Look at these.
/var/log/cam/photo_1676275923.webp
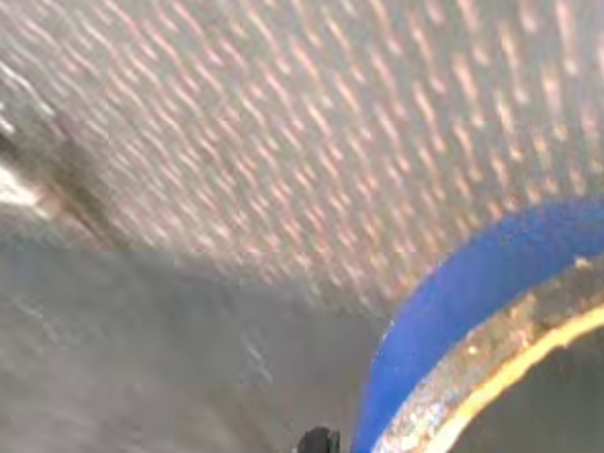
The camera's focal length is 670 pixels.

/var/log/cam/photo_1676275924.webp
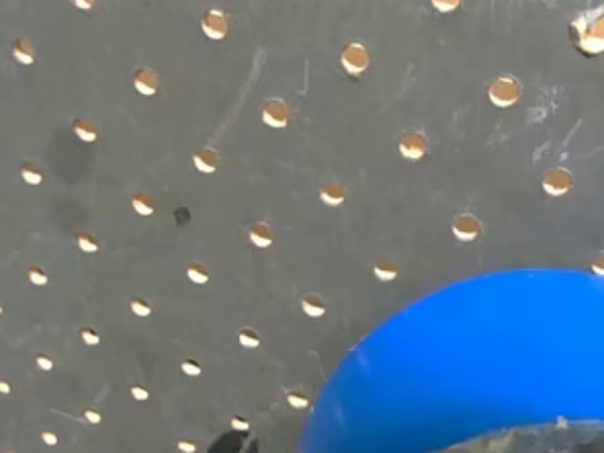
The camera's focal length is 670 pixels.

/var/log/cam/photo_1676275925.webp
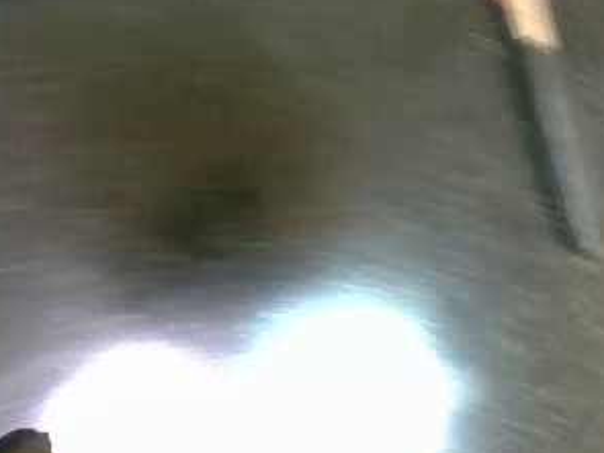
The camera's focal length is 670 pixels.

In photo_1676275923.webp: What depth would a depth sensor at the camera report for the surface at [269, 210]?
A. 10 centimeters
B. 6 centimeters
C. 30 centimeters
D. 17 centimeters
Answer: C. 30 centimeters
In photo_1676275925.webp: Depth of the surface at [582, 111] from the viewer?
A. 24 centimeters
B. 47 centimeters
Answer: A. 24 centimeters
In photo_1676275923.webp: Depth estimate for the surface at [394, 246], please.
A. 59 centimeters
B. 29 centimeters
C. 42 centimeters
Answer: B. 29 centimeters
